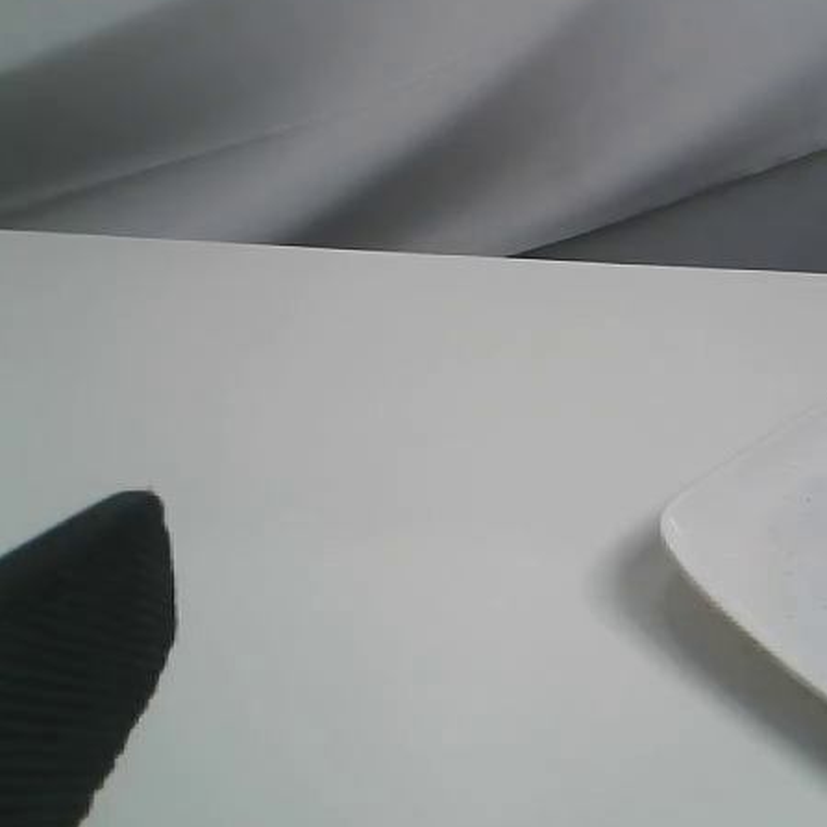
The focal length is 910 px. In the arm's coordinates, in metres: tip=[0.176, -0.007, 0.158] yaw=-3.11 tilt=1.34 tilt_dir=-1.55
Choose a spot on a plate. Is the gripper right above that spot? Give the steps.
Plate: pixel (787, 535)
Spot straight below the gripper: below the image
Offset right in the image ≈ 0.124 m
Offset up in the image ≈ 0.207 m
Image right, in the arm's axes = (cos(yaw), sin(yaw)) = (cos(-3.11), sin(-3.11)) = (-1.000, -0.032)
Image up, in the arm's axes = (-sin(yaw), cos(yaw)) = (0.032, -1.000)
Move = offset right · image right + offset up · image up = 0.124 · (-1.000, -0.032) + 0.207 · (0.032, -1.000) = (-0.117, -0.211) m
Target = tip + move = (0.176, -0.007) + (-0.117, -0.211) = (0.059, -0.218) m
Distance to move = √((-0.117)² + (-0.211)²) = 0.241 m
Lined up (within 0.02 m)? 0.241 ≥ 0.02, so no
